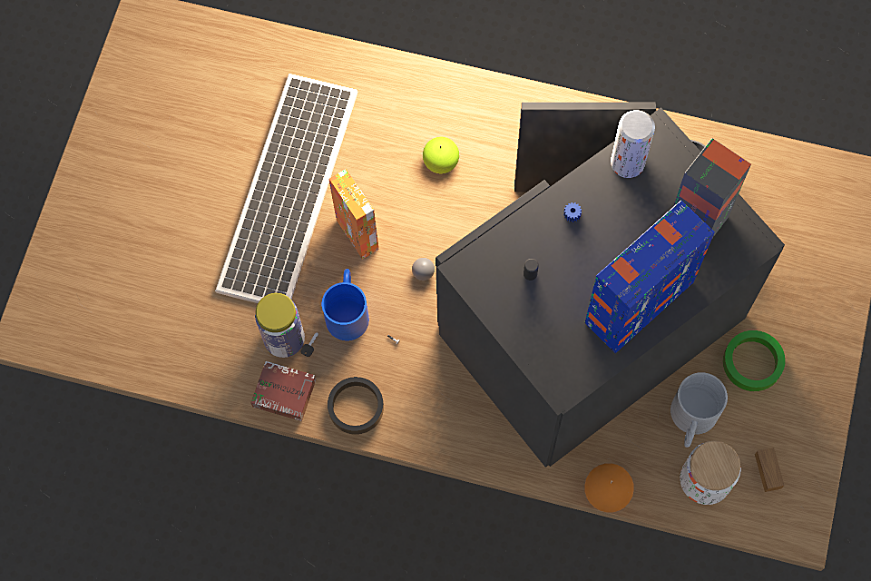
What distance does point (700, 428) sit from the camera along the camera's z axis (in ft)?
8.342

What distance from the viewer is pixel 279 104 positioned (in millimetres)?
2784

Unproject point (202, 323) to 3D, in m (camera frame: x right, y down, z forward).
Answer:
(-0.400, 0.057, 2.659)

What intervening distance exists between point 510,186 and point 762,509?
2.319 feet

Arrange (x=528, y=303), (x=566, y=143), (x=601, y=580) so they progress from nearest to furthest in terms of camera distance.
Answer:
(x=528, y=303) < (x=566, y=143) < (x=601, y=580)

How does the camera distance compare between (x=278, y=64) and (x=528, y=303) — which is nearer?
(x=528, y=303)

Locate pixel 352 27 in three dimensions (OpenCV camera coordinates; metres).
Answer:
(-0.200, -0.634, 3.731)

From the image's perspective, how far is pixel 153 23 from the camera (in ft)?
9.383

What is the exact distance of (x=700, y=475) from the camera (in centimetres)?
244.8

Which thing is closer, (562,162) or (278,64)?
(562,162)

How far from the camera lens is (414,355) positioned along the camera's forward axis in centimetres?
263.5

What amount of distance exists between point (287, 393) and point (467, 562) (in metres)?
0.870

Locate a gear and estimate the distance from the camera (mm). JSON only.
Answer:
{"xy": [574, 213], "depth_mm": 2351}

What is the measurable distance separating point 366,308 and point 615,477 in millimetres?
496

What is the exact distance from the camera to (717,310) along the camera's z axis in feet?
7.890

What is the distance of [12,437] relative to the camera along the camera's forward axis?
3.393m

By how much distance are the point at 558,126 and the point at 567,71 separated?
1.232m

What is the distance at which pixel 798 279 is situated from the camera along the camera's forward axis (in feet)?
8.772
